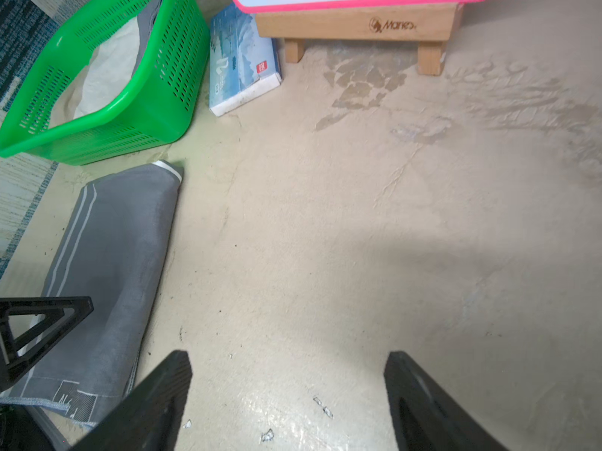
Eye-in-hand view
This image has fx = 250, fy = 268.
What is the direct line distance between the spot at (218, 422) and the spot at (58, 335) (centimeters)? 15.4 centimeters
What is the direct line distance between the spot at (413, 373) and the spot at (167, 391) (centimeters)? 7.8 centimeters
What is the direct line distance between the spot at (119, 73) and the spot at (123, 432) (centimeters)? 49.4 centimeters
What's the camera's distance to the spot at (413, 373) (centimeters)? 8.2 centimeters
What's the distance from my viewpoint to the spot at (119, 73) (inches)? 15.2 inches
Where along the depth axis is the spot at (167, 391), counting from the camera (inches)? 3.1 inches
